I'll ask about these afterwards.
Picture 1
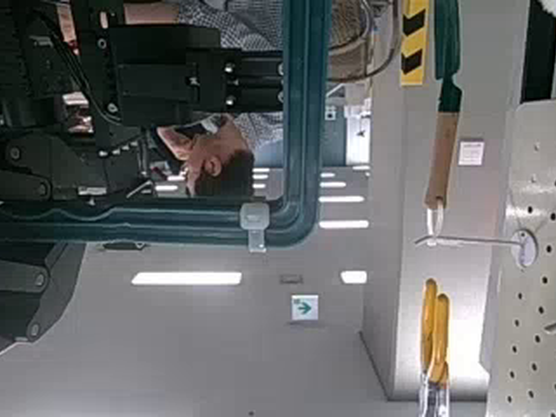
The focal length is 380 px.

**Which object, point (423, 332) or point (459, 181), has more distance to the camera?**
Point (459, 181)

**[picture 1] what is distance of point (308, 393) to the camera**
Approximately 2.65 m

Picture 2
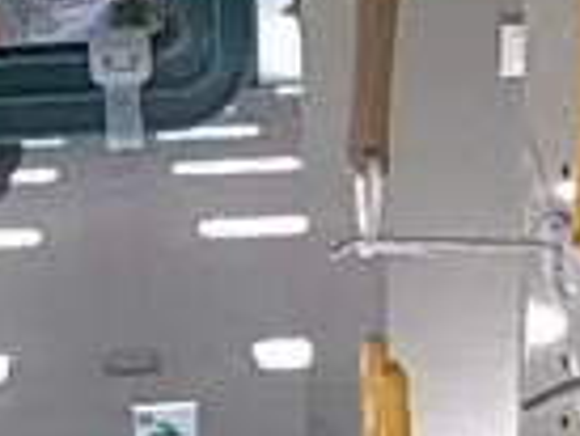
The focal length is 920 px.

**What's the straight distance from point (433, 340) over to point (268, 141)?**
Approximately 2.28 m

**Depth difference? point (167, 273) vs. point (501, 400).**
Approximately 1.54 m

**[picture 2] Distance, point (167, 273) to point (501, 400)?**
Approximately 1.84 m

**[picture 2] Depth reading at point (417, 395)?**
Approximately 2.32 m

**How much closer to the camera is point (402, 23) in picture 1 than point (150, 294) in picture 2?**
1.78 m

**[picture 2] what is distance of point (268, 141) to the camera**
Approximately 4.43 m

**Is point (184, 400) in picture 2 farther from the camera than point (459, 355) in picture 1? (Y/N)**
Y

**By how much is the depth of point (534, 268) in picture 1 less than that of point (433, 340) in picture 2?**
1.93 m

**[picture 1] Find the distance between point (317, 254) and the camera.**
Approximately 3.86 m

